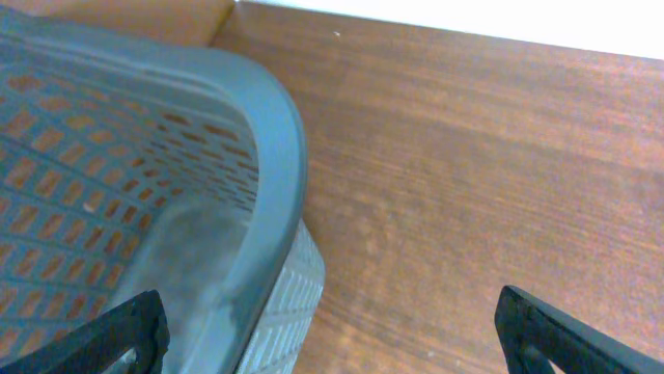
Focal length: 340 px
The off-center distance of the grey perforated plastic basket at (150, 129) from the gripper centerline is 0.138 metres to the left.
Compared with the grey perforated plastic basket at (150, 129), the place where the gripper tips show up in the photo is lower.
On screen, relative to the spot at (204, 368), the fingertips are higher.
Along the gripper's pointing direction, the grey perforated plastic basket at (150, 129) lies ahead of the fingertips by 0.177 metres.
